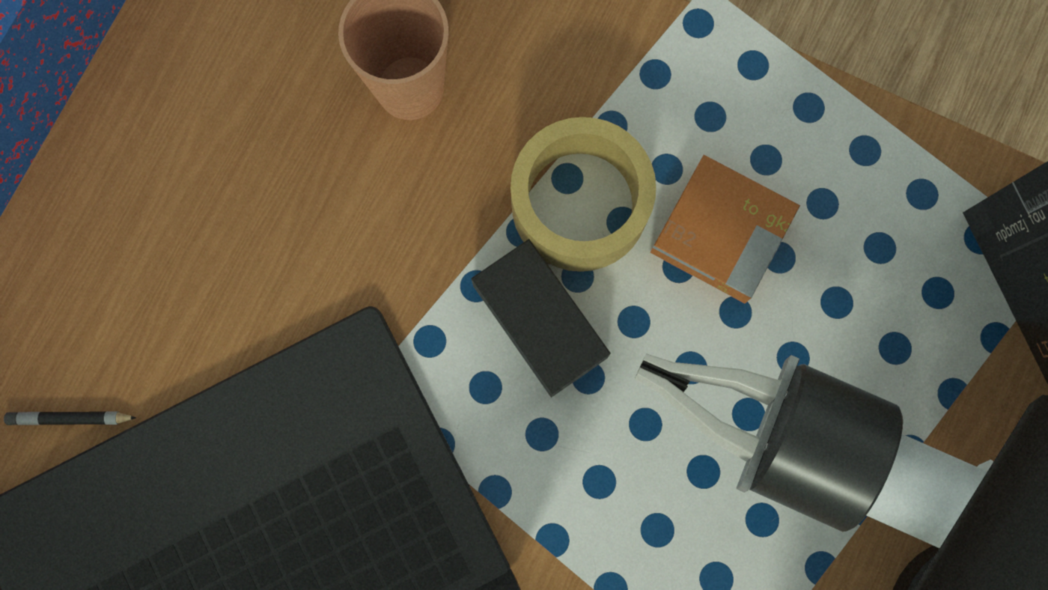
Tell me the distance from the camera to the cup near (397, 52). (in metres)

0.800 m from the camera.

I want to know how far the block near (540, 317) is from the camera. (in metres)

It's roughly 0.746 m from the lens.

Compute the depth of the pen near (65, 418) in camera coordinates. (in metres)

Around 0.763 m.

